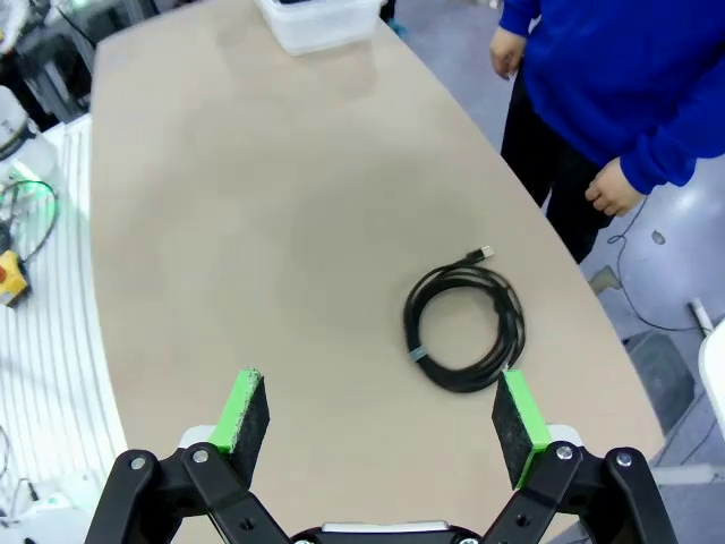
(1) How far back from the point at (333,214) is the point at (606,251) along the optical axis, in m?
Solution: 1.010 meters.
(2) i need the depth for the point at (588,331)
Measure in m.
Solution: 0.458 meters.
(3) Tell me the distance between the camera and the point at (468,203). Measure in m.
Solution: 0.527 meters.
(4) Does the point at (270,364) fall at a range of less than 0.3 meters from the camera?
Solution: Nope.
